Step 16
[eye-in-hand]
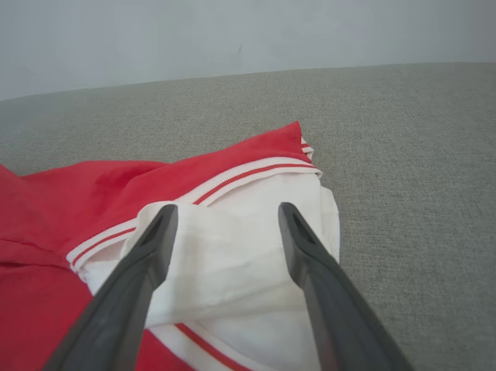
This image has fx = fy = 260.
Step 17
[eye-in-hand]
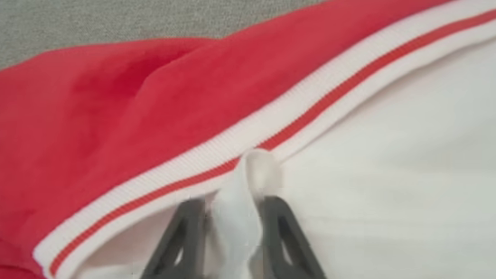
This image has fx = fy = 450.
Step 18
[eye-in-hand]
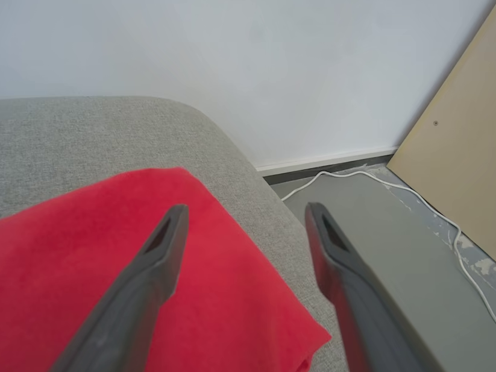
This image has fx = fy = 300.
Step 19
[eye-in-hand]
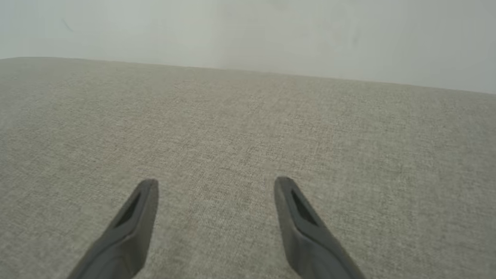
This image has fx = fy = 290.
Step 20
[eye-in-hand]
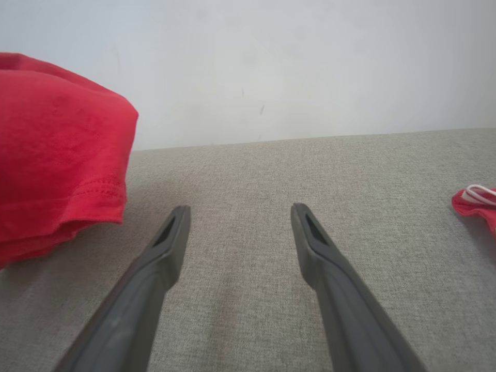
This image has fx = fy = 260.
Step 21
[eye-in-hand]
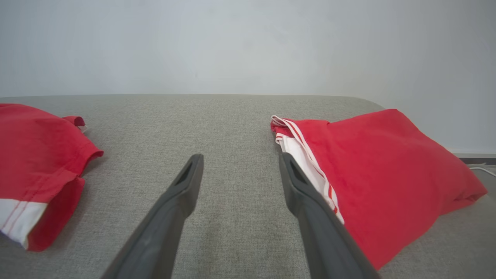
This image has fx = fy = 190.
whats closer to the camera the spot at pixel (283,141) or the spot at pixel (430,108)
the spot at pixel (283,141)
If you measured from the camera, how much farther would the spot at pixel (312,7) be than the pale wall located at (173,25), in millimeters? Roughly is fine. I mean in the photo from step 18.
90 millimeters
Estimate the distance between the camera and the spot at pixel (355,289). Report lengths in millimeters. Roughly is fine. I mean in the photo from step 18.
73 millimeters
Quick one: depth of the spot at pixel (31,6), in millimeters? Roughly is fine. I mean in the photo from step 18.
340 millimeters
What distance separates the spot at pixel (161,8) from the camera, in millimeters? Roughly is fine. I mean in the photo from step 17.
214 millimeters
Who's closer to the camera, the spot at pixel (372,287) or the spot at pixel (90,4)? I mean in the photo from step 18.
the spot at pixel (372,287)
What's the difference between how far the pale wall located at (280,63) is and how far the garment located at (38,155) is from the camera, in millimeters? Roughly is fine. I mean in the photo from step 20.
310 millimeters
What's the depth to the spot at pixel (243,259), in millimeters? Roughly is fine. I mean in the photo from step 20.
171 millimeters
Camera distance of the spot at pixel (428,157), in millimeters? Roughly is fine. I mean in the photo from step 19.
160 millimeters
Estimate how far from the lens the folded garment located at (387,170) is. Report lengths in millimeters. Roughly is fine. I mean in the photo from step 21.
190 millimeters
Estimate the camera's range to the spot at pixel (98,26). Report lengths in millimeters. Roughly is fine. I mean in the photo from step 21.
477 millimeters
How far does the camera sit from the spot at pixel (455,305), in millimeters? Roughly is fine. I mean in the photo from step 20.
127 millimeters
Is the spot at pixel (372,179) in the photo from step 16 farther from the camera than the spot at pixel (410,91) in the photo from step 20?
no
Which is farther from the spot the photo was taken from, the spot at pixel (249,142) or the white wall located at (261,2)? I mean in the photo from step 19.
the white wall located at (261,2)
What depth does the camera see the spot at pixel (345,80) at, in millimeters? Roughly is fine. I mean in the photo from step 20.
437 millimeters
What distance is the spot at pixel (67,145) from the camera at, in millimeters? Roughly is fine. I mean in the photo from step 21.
198 millimeters
